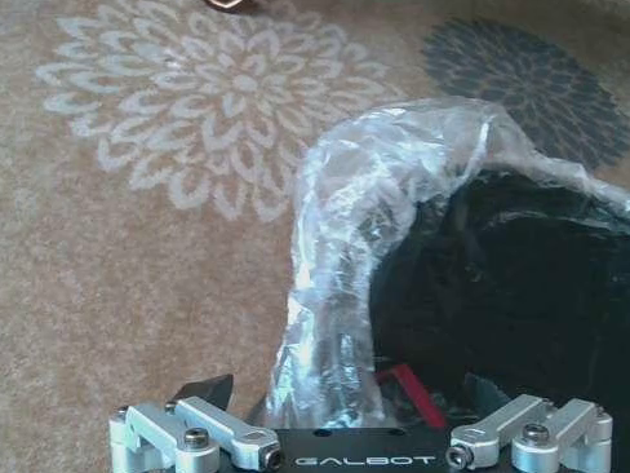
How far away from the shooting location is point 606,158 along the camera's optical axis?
0.78m

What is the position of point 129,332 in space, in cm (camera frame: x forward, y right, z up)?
(42.5, -15.5, -8.1)

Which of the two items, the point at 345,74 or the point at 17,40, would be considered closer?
the point at 17,40

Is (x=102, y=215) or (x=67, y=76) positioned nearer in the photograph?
(x=102, y=215)

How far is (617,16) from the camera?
1.14 metres

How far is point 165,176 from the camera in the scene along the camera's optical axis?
536 mm

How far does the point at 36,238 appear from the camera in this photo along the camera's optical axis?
0.45 meters

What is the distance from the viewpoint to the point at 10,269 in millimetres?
431

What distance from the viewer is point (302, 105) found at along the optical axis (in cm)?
66.4

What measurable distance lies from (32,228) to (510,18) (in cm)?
90.9

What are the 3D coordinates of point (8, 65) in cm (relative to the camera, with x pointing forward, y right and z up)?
(57.0, -33.5, 18.7)

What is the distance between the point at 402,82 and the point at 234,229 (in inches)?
15.15

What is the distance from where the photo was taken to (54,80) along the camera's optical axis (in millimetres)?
576

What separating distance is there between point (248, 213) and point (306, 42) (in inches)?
13.45

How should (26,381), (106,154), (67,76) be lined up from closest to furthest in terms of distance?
(26,381) → (106,154) → (67,76)

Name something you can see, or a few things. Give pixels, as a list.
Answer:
- liner [353,237]

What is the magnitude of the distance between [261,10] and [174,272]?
47.2cm

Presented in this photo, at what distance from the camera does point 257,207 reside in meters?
0.54
